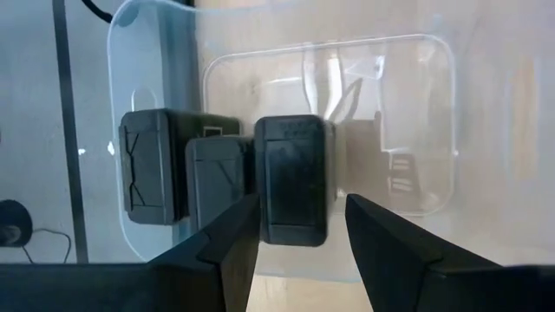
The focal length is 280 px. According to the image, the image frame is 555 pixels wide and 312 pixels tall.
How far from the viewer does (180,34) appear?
0.671ft

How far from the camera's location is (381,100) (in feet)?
0.618

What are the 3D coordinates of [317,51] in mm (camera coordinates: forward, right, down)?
(196, 27, -75)

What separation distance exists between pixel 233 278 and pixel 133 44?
0.149 metres

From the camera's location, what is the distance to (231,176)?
123 millimetres

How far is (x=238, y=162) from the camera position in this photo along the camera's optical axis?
122mm

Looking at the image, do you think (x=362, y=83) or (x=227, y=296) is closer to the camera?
(x=227, y=296)

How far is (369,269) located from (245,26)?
186mm

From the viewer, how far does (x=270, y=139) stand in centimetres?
11.7

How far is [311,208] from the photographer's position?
0.379 feet

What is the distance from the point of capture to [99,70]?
1.233 m

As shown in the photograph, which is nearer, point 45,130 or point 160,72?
point 160,72

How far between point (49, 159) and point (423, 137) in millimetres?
1680

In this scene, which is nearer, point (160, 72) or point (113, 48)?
point (113, 48)

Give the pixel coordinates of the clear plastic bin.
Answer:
[416, 113]

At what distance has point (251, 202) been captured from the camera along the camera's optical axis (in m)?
0.093

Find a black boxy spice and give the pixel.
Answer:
(293, 177)

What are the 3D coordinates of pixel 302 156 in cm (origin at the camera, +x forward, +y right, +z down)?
(11.4, 0.9, -0.1)

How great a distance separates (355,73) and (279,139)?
0.104 metres
